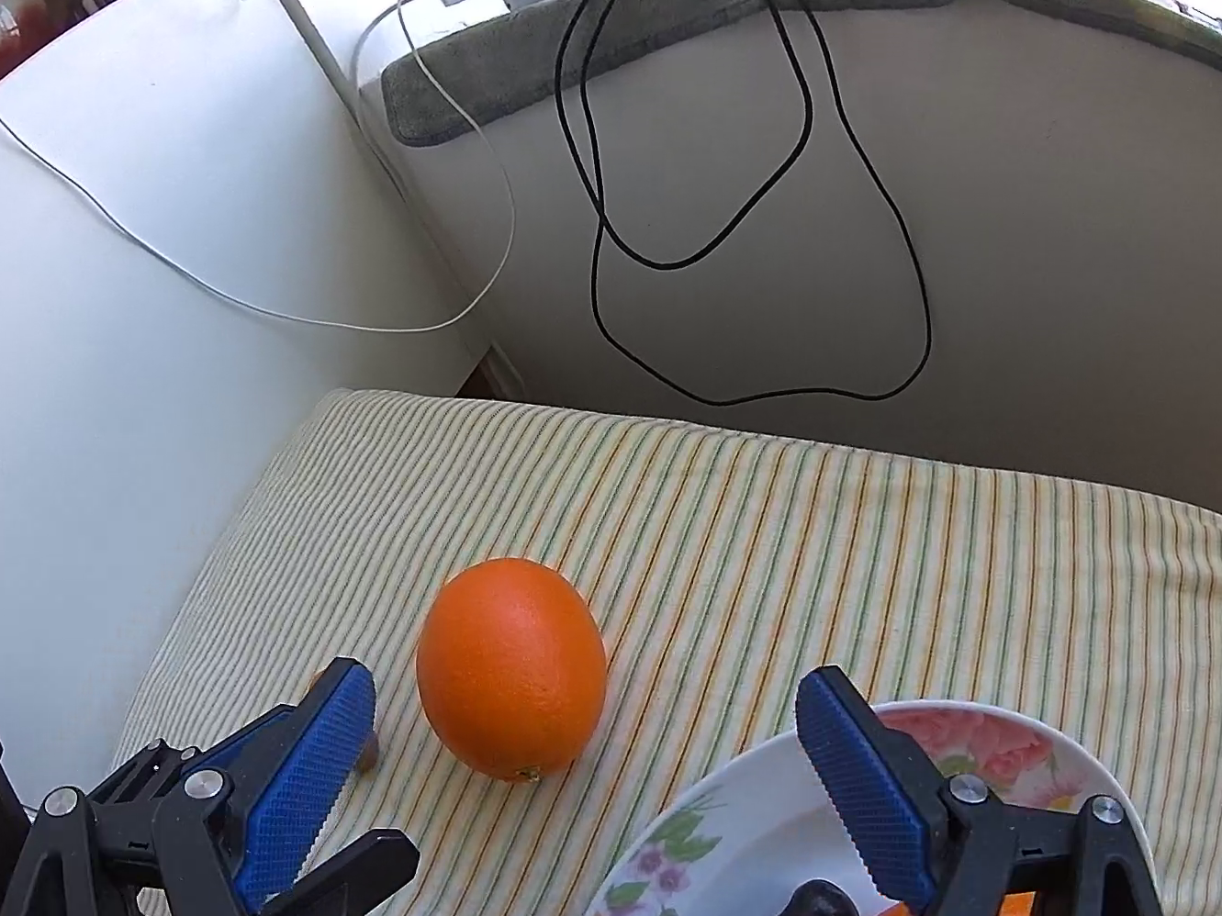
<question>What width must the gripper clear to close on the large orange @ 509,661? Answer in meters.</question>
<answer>0.060 m</answer>
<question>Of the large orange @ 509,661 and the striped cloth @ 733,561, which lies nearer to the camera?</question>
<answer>The large orange</answer>
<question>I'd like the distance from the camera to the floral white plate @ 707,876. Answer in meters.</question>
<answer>0.135 m</answer>
